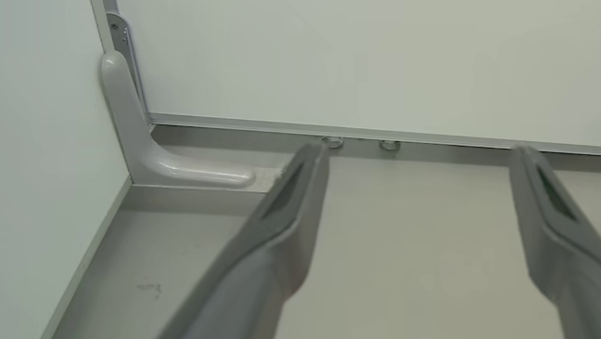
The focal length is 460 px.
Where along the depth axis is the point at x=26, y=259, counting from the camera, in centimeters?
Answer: around 44.2 cm
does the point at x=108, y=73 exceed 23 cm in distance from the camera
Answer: yes
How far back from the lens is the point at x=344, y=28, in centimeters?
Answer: around 60.3 cm
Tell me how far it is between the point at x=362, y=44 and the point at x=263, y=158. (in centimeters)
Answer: around 26.8 cm
